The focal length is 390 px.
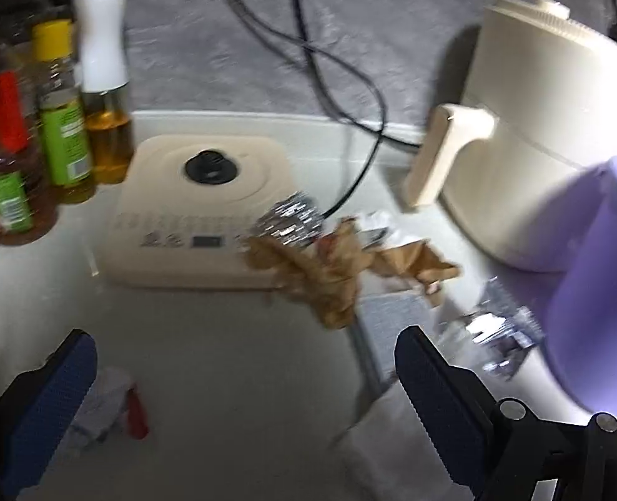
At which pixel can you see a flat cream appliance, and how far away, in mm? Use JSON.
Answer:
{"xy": [201, 207], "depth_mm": 326}

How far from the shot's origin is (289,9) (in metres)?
0.361

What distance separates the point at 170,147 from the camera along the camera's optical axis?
0.395 m

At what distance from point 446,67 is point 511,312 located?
0.337 m

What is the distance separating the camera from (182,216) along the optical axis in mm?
314

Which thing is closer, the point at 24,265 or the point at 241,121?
the point at 24,265

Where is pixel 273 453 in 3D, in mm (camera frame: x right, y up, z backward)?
(-16, -122, -208)

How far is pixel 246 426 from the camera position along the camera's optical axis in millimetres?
218

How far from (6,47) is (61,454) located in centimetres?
30.3

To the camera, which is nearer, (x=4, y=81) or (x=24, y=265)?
(x=4, y=81)

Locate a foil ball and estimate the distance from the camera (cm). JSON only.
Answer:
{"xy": [288, 219], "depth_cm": 27.6}

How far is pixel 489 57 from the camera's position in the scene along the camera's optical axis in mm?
333

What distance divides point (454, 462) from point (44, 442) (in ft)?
0.311

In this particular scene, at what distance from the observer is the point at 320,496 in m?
0.191

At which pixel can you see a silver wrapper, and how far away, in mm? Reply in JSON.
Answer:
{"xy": [494, 335], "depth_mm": 241}

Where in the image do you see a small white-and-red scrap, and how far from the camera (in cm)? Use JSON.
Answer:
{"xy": [113, 410], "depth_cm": 17.5}

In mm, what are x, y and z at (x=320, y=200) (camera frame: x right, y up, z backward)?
(14, 53, -412)

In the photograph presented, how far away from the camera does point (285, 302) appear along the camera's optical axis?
0.298 m

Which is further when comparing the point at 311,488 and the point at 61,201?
the point at 61,201

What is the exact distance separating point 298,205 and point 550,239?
0.264 metres

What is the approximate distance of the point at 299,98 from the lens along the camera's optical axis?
438mm
